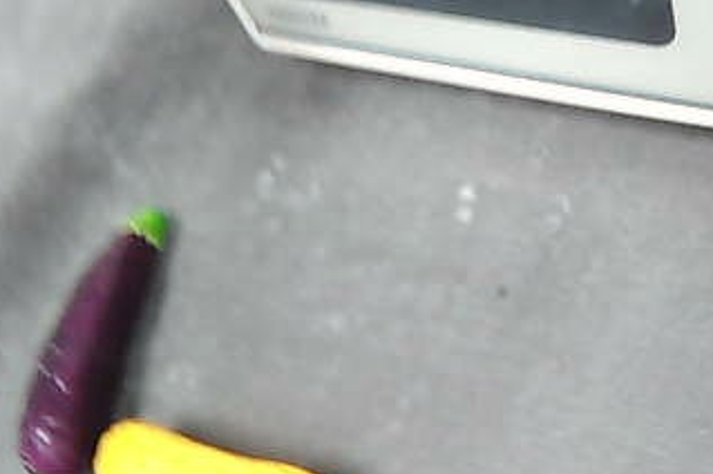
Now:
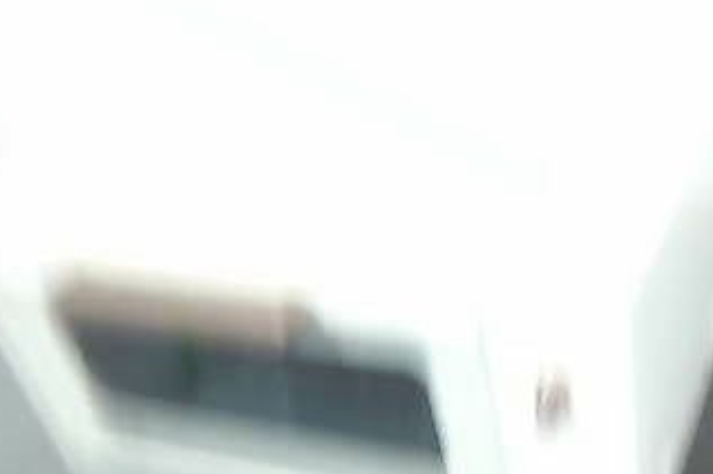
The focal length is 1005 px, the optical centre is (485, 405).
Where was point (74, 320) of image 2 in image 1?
out of view
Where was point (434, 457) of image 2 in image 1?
out of view
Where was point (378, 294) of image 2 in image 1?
out of view
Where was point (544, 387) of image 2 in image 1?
out of view
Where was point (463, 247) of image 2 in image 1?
out of view
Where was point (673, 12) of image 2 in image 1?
out of view
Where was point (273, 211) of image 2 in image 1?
out of view
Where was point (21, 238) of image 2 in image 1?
out of view
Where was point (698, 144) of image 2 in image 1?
out of view
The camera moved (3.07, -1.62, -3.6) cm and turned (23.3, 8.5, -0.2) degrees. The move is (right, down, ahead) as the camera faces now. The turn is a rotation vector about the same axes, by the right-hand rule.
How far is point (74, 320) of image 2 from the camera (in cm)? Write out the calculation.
Match in image 1: out of view, so can't triangulate
Depth by eye ≈ 54.9 cm
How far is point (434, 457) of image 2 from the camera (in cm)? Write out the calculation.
Match in image 1: out of view, so can't triangulate
Depth by eye ≈ 50.8 cm
